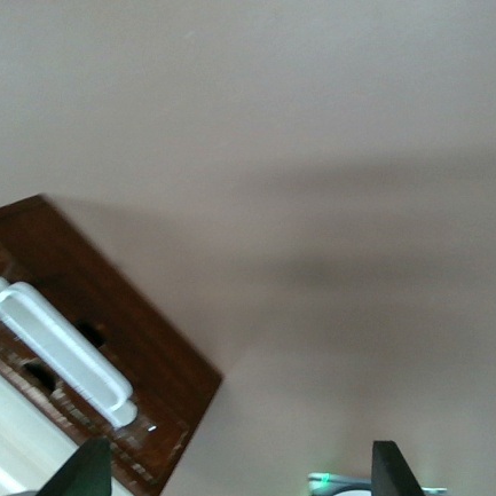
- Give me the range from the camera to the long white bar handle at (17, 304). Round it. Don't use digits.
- forty-five centimetres
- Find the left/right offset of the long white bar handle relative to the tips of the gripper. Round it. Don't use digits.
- left by twenty-five centimetres
